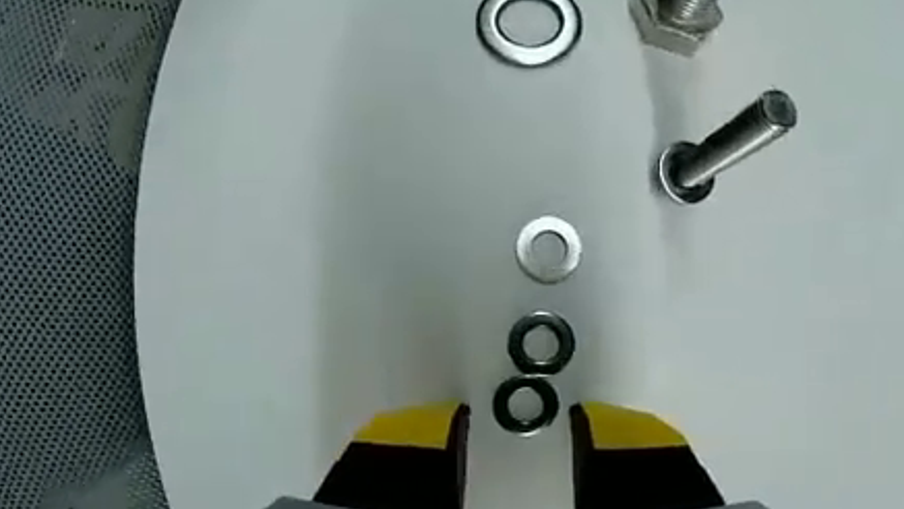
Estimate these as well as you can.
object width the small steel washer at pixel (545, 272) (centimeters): 1.9
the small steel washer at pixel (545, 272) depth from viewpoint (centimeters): 12.8
